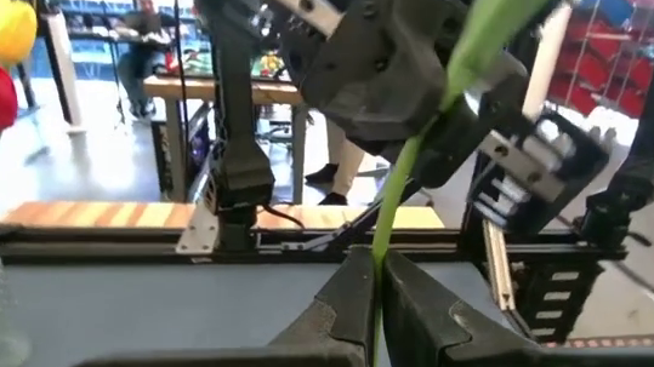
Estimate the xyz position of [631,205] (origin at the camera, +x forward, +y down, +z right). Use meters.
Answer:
(0.585, 0.034, 0.471)

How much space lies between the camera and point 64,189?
2.587m

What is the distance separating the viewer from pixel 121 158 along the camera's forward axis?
3118 millimetres

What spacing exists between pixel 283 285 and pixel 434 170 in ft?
1.366

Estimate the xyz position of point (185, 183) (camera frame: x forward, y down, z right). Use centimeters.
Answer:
(200.2, 0.3, -71.1)

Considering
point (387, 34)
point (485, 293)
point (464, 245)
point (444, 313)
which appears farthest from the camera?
point (464, 245)

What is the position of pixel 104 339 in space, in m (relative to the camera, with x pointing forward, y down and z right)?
(0.435, 0.174, -0.247)

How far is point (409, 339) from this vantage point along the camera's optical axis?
0.073 m

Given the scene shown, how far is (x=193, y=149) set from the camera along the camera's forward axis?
7.767ft

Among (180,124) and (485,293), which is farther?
(180,124)

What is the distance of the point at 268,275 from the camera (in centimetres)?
55.8

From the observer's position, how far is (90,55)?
3775 mm

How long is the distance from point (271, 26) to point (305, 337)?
146 mm

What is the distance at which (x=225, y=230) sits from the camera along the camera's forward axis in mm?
567

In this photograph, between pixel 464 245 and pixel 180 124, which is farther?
pixel 180 124

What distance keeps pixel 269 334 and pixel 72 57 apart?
3.867 m

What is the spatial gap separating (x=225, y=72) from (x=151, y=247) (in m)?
0.283

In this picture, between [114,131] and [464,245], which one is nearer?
[464,245]

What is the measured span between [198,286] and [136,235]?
0.502 ft

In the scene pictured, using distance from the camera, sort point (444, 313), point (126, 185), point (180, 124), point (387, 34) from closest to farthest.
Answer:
point (444, 313) < point (387, 34) < point (180, 124) < point (126, 185)

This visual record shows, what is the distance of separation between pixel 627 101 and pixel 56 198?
191.11 inches

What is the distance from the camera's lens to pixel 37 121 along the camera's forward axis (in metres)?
3.742

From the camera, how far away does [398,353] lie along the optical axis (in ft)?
0.267
